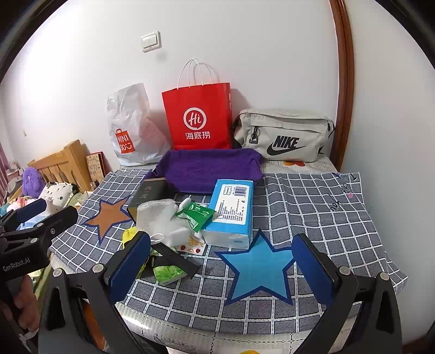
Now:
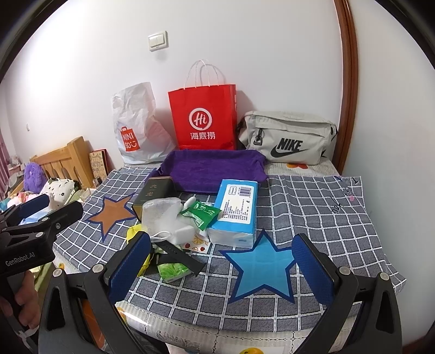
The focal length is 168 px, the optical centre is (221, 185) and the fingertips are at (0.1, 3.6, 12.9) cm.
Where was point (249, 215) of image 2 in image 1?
[245, 215]
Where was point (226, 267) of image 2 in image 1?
[221, 269]
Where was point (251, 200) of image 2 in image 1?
[246, 200]
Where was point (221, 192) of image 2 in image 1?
[215, 192]
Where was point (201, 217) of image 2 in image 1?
[196, 219]
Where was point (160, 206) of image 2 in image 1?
[154, 208]
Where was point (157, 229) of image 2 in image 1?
[152, 231]
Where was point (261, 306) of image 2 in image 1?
[257, 308]
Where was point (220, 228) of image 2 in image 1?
[214, 229]
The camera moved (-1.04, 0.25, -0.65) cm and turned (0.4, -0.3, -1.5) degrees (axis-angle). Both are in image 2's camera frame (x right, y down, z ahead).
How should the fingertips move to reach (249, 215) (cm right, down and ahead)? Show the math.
In image 1: (245, 215)
Lens distortion: small
With the camera's turn undone = (245, 215) rotated by (-0.4, 0.3, 1.5) degrees = (245, 217)
Disparity in x = 245 - 249 = -4 px, too small to triangulate
Estimated depth ≈ 32.0 cm
Right of the camera ≈ 5.6 cm
Down from the camera ≈ 5.9 cm
Offset = (right, down, depth) - fingertips = (5.6, 5.9, 32.0) - (0.1, 3.6, 12.9) = (5.5, 2.3, 19.1) cm
Between the fingers? no
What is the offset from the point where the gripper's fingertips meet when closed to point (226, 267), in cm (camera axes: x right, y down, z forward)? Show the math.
In image 1: (221, 269)
Lens distortion: small
With the camera's turn undone = (221, 269) rotated by (-0.4, 0.3, 1.5) degrees = (220, 270)
Disparity in x = 220 - 226 = -6 px, too small to triangulate
Estimated depth ≈ 28.7 cm
Right of the camera ≈ 1.0 cm
Down from the camera ≈ 15.3 cm
Offset = (right, down, depth) - fingertips = (1.0, 15.3, 28.7) - (0.1, 3.6, 12.9) = (0.9, 11.7, 15.8) cm
Between the fingers? no
